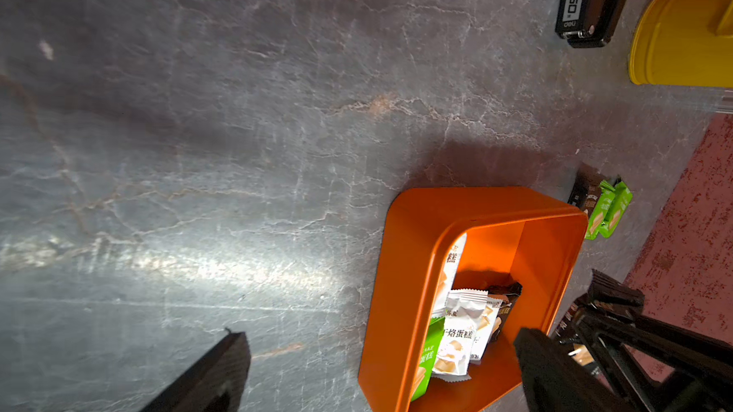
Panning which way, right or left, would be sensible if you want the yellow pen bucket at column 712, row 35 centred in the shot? right
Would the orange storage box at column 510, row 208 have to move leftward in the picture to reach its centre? yes
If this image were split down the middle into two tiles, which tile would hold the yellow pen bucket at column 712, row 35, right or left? right
